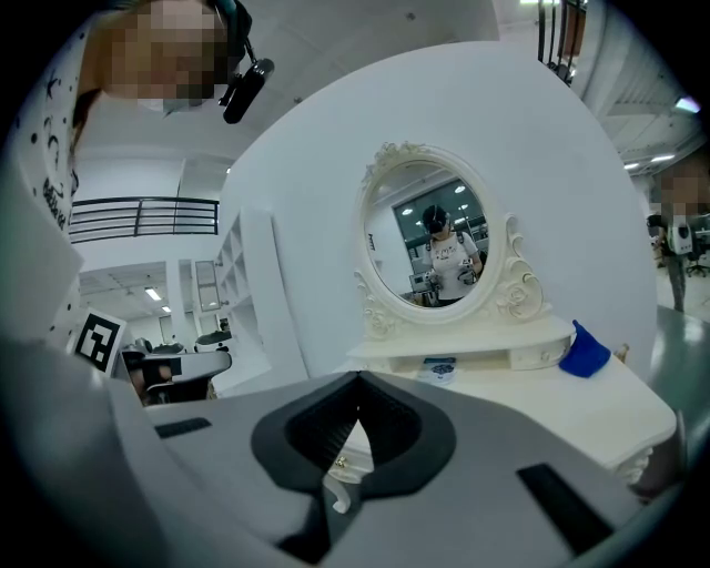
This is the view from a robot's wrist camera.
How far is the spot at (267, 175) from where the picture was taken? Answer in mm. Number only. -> 1238
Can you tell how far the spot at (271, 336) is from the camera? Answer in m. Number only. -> 1.019
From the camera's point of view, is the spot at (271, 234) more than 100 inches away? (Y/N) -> N
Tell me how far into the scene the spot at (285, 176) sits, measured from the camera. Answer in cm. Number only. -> 106.0
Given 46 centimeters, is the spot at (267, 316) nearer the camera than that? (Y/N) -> N
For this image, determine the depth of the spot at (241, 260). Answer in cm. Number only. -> 112.8
